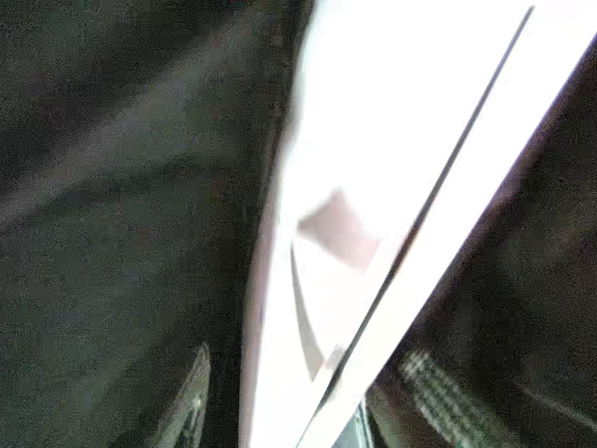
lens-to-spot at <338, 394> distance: 8.1cm
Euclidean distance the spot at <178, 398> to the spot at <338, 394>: 4.8cm
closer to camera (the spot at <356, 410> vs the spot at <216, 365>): the spot at <356, 410>
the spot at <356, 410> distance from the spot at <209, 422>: 15.5cm
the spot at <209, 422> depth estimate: 18.3cm
